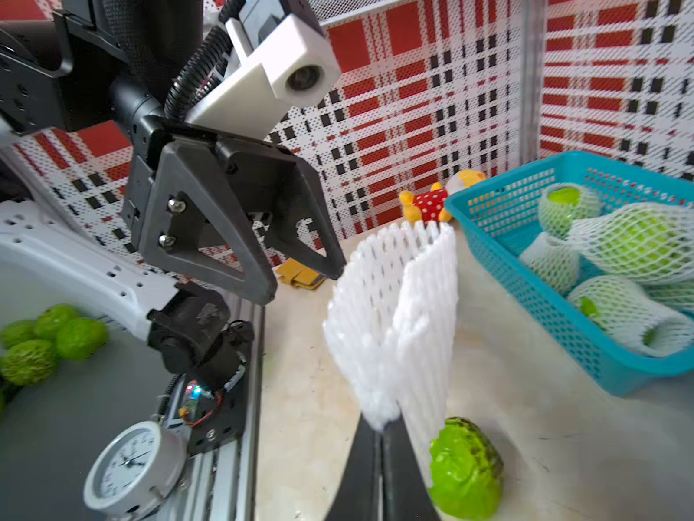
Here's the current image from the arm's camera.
Euclidean the point at <370, 209>–the point at <227, 226> (cm): 61
distance from camera to the point at <227, 226> (cm): 15
the point at <274, 74> compared to the point at <584, 377>, nearer: point at <274, 74>
